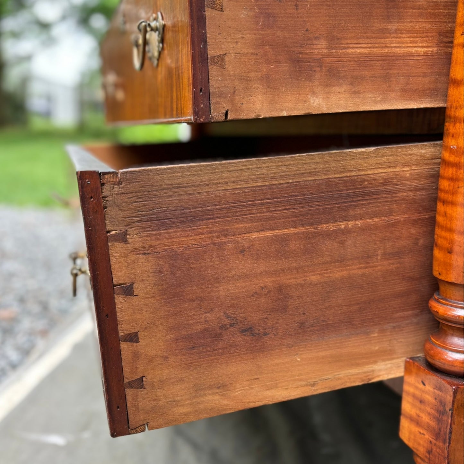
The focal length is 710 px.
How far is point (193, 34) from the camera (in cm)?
54.6
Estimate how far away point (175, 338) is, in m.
0.58
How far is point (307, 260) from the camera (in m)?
0.60
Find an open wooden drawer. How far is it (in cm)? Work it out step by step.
Location: (253, 270)
Opposite edges: (97, 301), (431, 234)
Size in the image = sqrt((431 - 97)^2 + (301 - 234)^2) = 341 px
Physical size ≈ 28.4 cm
Distance from the camera = focal length * physical size / size in the image = 710 * 28.4 / 341 = 59.1 cm
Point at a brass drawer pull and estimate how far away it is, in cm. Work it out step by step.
Location: (148, 41)
Opposite edges: (138, 70), (158, 11)
Size in the image = sqrt((158 - 138)^2 + (70 - 11)^2) = 62 px
Physical size ≈ 6.1 cm
Distance from the camera = focal length * physical size / size in the image = 710 * 6.1 / 62 = 69.9 cm
